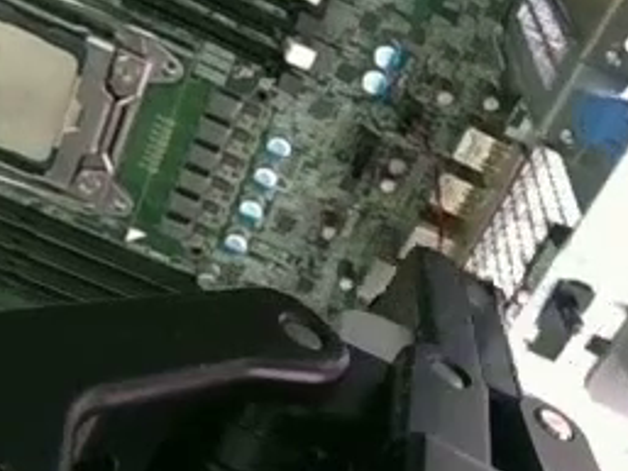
What's the depth of the surface at (353, 69) in this frame?
Options: 506 mm | 339 mm
=> 339 mm
From the camera, how far is the surface at (379, 189)?
Options: 357 mm | 1289 mm | 678 mm | 2450 mm
=> 357 mm
What depth does the camera see the surface at (25, 311) at?
Options: 173 mm | 96 mm | 54 mm
=> 96 mm
The surface at (353, 69) is how far from the surface at (230, 20)?
Options: 20 mm | 14 mm | 44 mm | 30 mm
=> 44 mm
From the surface at (379, 189), how far is the surface at (101, 247)?
Options: 193 mm | 108 mm | 345 mm
=> 108 mm
